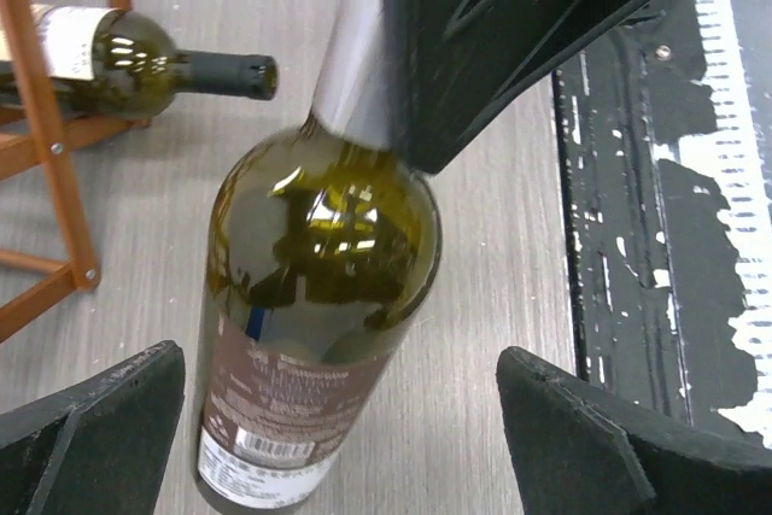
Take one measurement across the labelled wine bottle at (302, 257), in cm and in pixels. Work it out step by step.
Real size ≈ 6.7 cm
Edge pixels: (214, 208), (412, 318)
Apparent size = sqrt((412 - 214)^2 + (318 - 208)^2) = 227 px
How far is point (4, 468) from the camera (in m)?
0.07
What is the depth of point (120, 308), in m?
0.43
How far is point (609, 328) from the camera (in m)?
0.36
